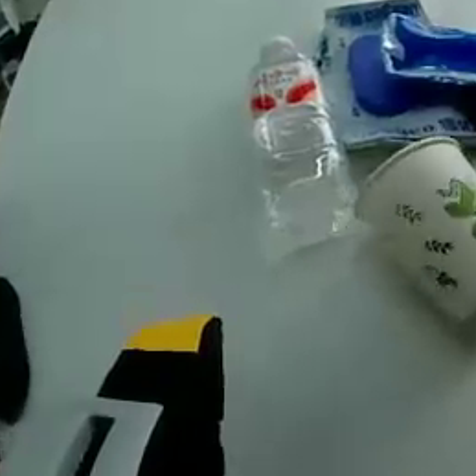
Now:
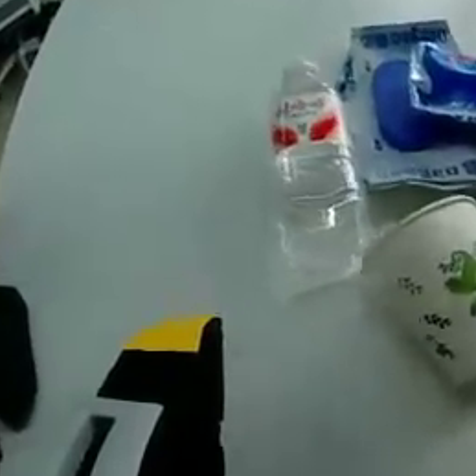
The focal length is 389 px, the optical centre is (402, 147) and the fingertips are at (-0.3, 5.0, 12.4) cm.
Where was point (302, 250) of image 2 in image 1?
[287, 210]
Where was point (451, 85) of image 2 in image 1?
[423, 51]
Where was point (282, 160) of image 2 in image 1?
[261, 126]
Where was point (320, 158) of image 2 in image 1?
[298, 118]
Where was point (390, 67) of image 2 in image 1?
[364, 41]
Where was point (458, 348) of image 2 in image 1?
[460, 275]
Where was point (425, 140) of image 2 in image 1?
[401, 104]
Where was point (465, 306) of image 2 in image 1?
[466, 228]
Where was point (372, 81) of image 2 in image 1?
[347, 56]
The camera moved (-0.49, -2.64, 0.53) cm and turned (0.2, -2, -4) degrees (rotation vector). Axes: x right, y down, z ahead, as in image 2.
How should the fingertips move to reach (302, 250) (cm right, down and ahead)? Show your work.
In image 1: (287, 210)
Lens distortion: too large to triangulate
Depth by eye: about 23.2 cm
Right of the camera: about -6.3 cm
Down from the camera: about 6.5 cm
Offset = (right, down, depth) - fingertips = (-6.3, 6.5, 23.2) - (-0.3, 5.0, 12.4) = (-6.0, 1.5, 10.8) cm
Would closing now pinch that exact spot? no
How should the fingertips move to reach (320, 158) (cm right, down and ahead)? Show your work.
In image 1: (298, 118)
Lens distortion: small
Corrected for the turn = (298, 118) rotated by (-0.2, 2, 4) degrees = (315, 113)
Shift in y = 113 - 158 = -45 px
Pixels from centre = 113 - 147 = -34 px
Depth = (focal length * move down - pixels from centre * move ahead) / shift = (389 * (-2.64) - (-34) * 0.53) / (-45) = (-1026.96 - (-18.02)) / (-45) = -1008.94 / (-45) = 22.4 cm
Right of the camera = (x - centre x) * depth / focal length = (320 - 402) * 22.4 / 389 = -4.7 cm
Down from the camera = (y - centre y) * depth / focal length = (158 - 147) * 22.4 / 389 = 0.6 cm
Offset = (right, down, depth) - fingertips = (-4.7, 0.6, 22.4) - (-0.3, 5.0, 12.4) = (-4.4, -4.4, 10.0) cm
Would closing now pinch that exact spot? no
